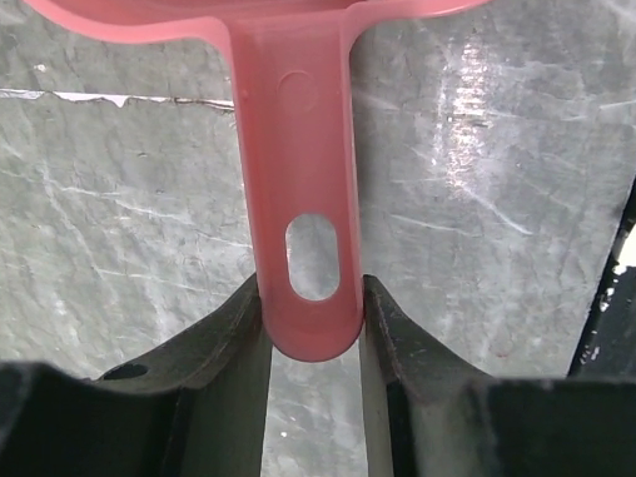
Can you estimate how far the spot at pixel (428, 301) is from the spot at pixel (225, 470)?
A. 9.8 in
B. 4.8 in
B
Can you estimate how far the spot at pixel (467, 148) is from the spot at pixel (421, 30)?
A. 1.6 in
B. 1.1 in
A
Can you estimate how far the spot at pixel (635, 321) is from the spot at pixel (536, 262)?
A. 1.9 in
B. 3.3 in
A
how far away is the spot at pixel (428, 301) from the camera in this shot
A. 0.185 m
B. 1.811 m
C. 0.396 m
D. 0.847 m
A
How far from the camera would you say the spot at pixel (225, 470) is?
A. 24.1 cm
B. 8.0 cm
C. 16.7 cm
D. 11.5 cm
B
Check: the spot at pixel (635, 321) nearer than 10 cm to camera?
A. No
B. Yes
A
